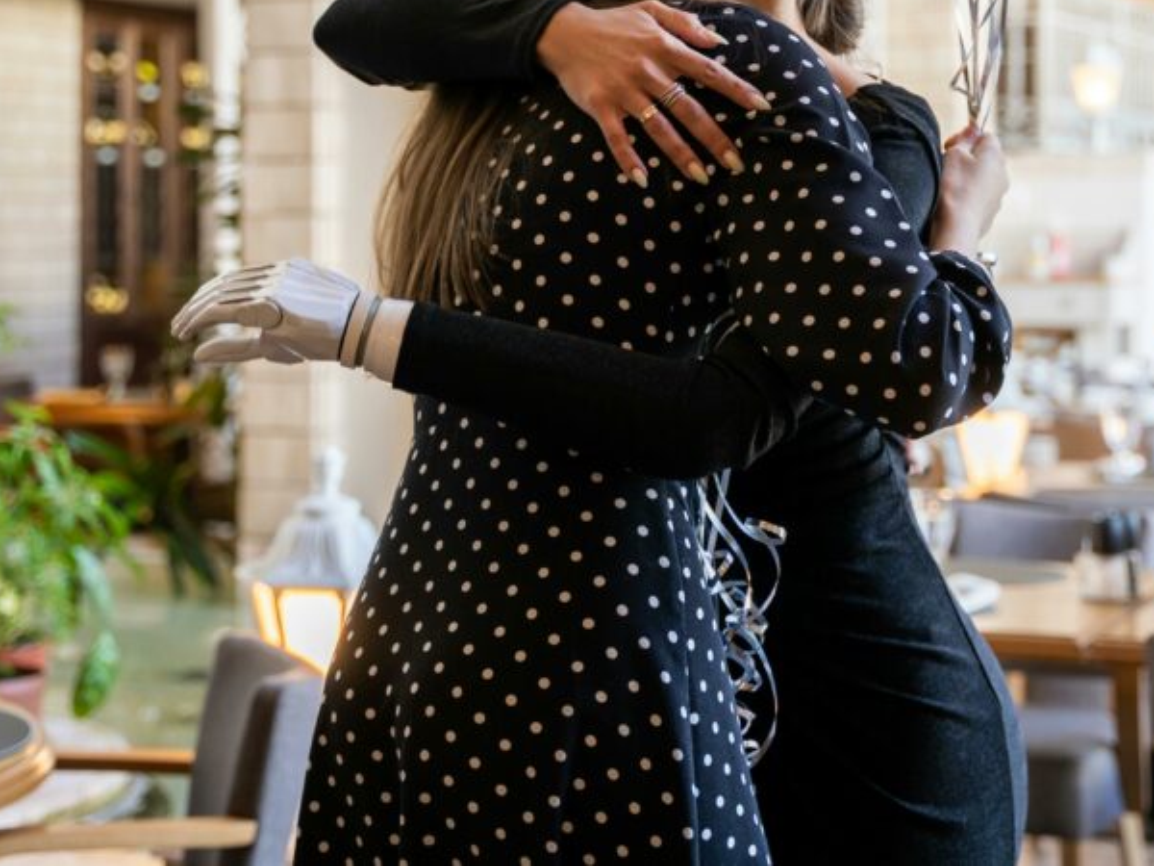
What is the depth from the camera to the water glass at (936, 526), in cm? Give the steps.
Edge pixels: (921, 487), (942, 566)
True size parallel to the image plane ≈ 13.0 cm
Size in the image = √((942 - 921)² + (566 - 487)²) = 82 px
Focal length ≈ 2360 px
Depth = focal length × true size / size in the image = 2360 × 13.0 / 82 = 374.1 cm
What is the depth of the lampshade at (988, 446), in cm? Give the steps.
Edge pixels: (990, 410), (990, 493)
True size parallel to the image plane ≈ 22.9 cm
Size in the image = 493 - 410 = 83 px
Depth = focal length × true size / size in the image = 2360 × 22.9 / 83 = 651.1 cm
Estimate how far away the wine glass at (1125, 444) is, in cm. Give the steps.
Edge pixels: (1117, 408), (1121, 480)
True size parallel to the image plane ≈ 20.6 cm
Size in the image = √((1121 - 1117)² + (480 - 408)²) = 72 px
Depth = focal length × true size / size in the image = 2360 × 20.6 / 72 = 675.2 cm
